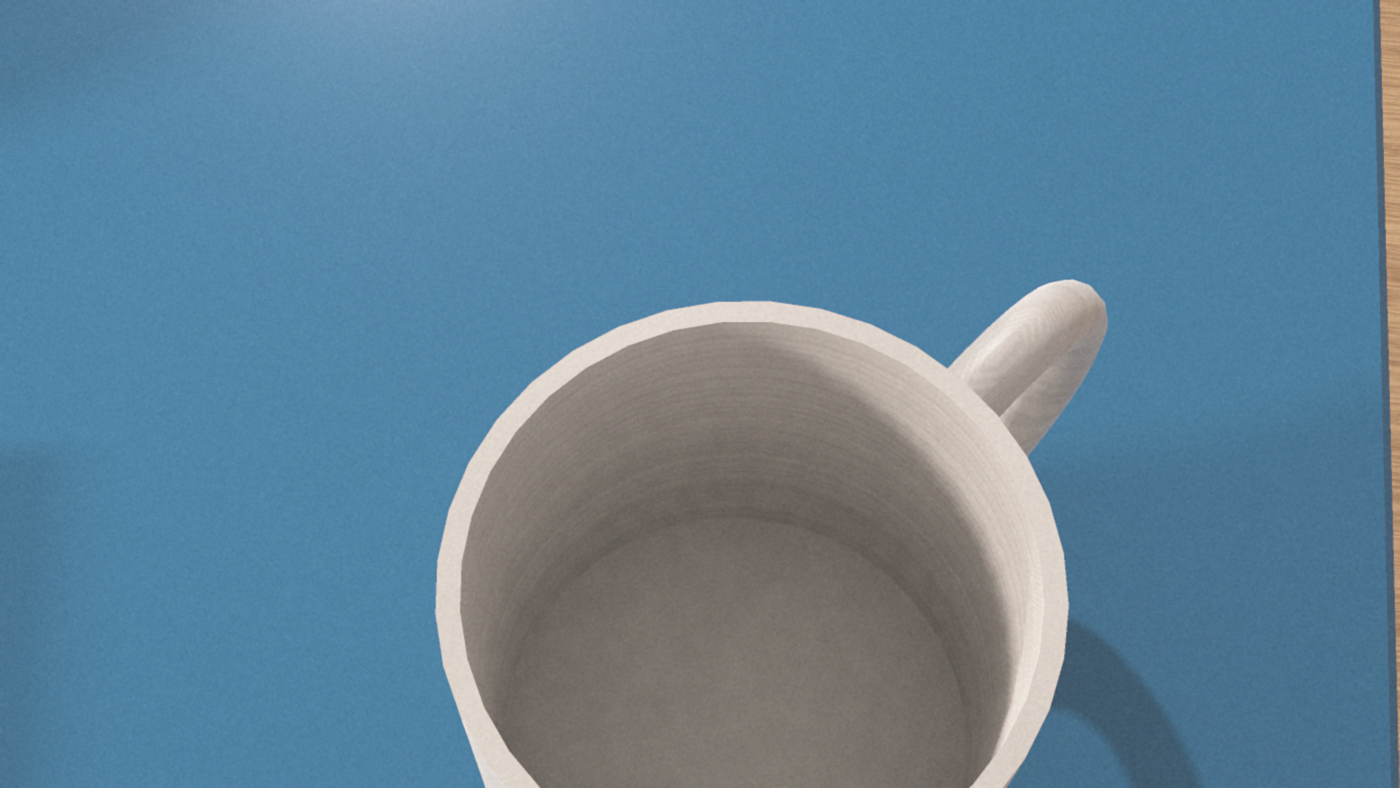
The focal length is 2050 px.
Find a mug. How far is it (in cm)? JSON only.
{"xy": [766, 555], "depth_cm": 33.4}
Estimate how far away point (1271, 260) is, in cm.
36.2
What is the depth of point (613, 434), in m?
0.292
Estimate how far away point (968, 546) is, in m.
0.292
